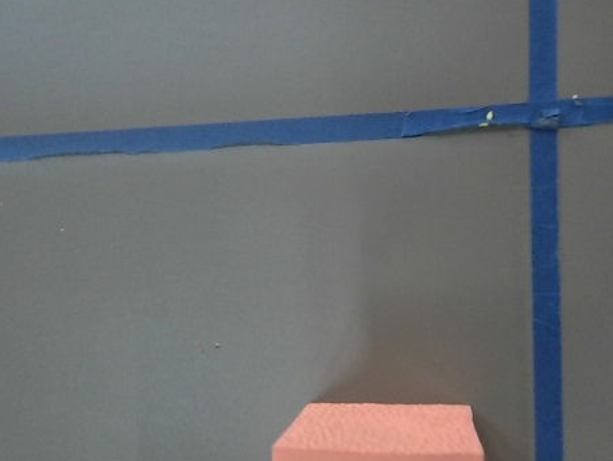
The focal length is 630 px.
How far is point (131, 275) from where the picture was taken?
0.238 meters

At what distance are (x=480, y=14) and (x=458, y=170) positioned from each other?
54mm

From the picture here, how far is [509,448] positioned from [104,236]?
0.549 ft

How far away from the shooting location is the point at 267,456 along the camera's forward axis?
229 millimetres

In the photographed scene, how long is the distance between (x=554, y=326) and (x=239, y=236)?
0.117m

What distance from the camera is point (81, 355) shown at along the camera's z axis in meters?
0.242

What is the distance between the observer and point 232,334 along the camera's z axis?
23.2 cm

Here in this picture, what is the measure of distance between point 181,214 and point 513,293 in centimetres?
12.3

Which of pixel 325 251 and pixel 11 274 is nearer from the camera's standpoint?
pixel 325 251

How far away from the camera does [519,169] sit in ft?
0.705

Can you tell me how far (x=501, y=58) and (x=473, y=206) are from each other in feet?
0.170

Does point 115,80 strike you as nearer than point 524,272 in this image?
No

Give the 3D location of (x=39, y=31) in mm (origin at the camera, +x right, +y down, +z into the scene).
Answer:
(-99, -74, 244)

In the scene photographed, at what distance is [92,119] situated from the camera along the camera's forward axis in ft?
0.790

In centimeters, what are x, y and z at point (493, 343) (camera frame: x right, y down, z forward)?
(6.6, 4.0, 21.6)

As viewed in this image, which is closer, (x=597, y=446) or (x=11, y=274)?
(x=597, y=446)

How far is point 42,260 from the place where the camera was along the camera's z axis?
24.4 cm

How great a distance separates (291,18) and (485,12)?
0.068 meters

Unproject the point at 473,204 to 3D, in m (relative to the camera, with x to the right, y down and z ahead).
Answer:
(0.059, -0.009, 0.217)

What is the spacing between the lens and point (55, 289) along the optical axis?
243 millimetres

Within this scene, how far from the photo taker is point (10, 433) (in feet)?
0.808
